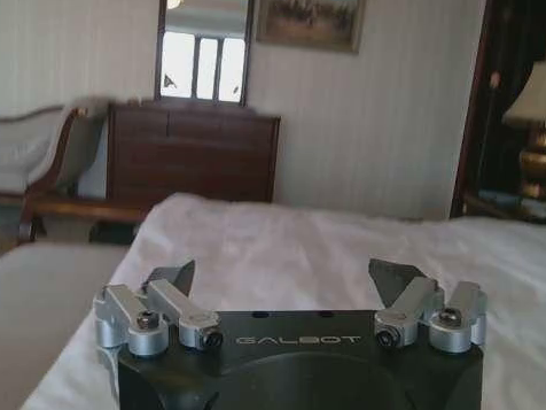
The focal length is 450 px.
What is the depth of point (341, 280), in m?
1.07
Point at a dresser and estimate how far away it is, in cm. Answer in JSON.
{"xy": [210, 151], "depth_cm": 308.4}
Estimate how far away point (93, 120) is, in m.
3.00
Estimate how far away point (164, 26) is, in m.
3.34
